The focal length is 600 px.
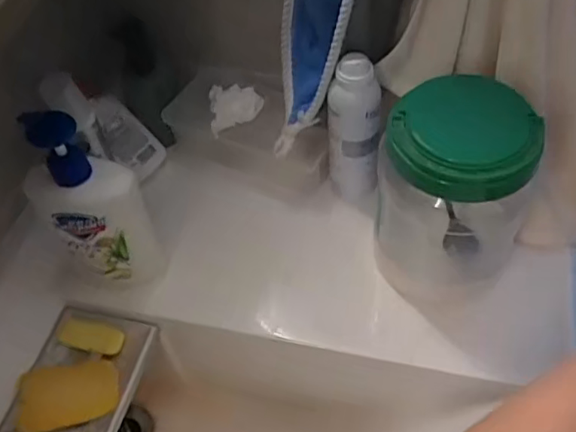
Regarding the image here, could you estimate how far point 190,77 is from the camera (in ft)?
2.271

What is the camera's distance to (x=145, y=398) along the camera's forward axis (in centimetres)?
68.9

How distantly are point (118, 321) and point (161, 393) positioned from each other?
0.145m

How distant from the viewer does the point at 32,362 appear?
0.583 meters

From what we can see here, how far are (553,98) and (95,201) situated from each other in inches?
17.22

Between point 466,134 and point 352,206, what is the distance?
203 mm

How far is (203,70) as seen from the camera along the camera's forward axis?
681 mm

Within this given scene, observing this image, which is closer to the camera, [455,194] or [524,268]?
[455,194]

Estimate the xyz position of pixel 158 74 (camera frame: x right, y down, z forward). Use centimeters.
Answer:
(-13.6, -14.8, 63.6)

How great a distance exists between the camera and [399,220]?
0.543 m

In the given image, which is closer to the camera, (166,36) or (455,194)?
(455,194)

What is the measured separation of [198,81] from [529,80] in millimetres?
358

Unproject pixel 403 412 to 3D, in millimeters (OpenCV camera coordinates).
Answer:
(111, 189, 570)

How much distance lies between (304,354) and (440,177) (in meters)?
0.226

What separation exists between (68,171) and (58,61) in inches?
6.95

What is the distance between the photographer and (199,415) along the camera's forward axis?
0.671 metres

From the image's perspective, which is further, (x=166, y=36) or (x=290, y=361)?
(x=166, y=36)

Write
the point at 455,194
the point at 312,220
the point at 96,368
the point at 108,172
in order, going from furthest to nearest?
the point at 312,220, the point at 96,368, the point at 108,172, the point at 455,194

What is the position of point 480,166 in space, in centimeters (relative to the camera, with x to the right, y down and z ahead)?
(14.0, -3.6, 43.1)

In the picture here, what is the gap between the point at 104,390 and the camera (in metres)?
0.552

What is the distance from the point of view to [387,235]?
0.556m

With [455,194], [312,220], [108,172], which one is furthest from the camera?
[312,220]

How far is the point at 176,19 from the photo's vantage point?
0.635 m
